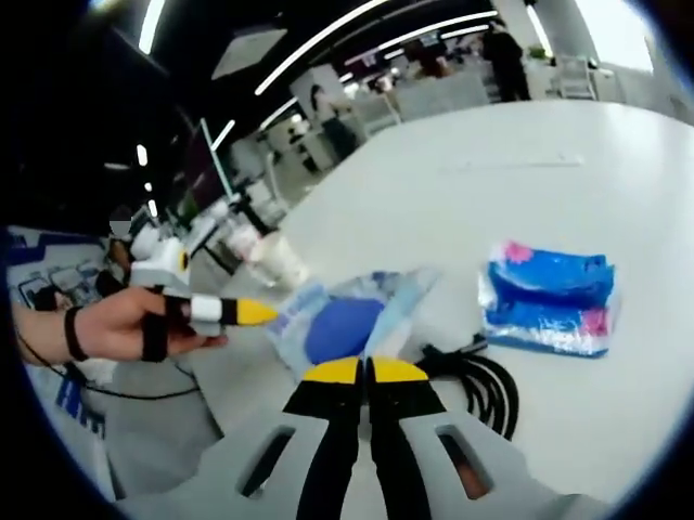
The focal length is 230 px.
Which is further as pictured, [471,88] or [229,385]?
[471,88]

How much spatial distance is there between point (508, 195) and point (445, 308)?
0.201 m

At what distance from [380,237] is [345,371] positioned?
276mm

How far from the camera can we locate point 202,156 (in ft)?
1.627

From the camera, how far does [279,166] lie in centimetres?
387.1

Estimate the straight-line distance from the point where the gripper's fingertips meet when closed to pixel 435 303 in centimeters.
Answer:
11.3

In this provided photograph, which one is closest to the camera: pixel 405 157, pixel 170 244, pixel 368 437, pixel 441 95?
pixel 368 437

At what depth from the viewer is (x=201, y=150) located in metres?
0.485

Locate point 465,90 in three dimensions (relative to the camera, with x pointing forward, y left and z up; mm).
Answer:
(750, -485, 736)

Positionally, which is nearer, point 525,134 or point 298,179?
point 525,134

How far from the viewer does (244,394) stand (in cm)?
23.5

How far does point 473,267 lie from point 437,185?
211 mm

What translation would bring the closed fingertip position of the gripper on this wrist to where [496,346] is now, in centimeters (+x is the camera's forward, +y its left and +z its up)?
(2.7, -10.4, -2.0)

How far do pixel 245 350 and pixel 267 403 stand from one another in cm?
11.4

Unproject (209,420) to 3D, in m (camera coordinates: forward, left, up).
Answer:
(0.225, 0.223, -0.251)

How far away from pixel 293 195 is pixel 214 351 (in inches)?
139.05

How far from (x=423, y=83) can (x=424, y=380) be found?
3.927ft

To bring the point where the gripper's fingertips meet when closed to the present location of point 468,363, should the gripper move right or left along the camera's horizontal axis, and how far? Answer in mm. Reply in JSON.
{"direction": "right", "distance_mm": 73}

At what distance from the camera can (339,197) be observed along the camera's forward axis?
56.3 centimetres

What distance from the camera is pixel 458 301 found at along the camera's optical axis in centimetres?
20.7

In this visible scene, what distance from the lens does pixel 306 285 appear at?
1.153 feet

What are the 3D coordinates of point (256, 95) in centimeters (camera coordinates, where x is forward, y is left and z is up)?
(340.1, 197.1, 312.0)

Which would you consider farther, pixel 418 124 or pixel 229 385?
pixel 418 124

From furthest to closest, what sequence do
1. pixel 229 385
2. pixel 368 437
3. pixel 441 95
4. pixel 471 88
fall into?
pixel 441 95 > pixel 471 88 > pixel 229 385 > pixel 368 437

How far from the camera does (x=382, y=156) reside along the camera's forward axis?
67.3 cm

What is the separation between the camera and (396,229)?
0.346 metres

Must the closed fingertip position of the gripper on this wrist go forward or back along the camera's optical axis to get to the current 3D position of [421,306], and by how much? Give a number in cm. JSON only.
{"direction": "forward", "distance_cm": 9.7}
